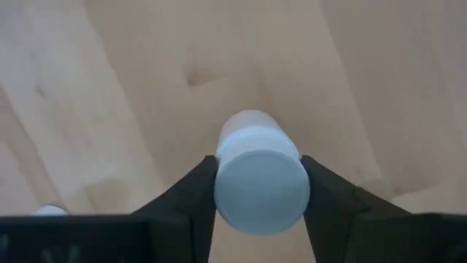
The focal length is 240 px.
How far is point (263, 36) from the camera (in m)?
0.149
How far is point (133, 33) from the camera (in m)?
0.163
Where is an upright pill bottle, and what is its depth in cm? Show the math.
Pixel: (260, 175)
Edges: (217, 170), (307, 175)
Size in the image = √((307 - 217)² + (175 - 170)²) = 90 px
Real size ≈ 3.2 cm
Depth = focal length · real size / size in the image = 240 · 3.2 / 90 = 8.5 cm
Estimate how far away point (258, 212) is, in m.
0.088
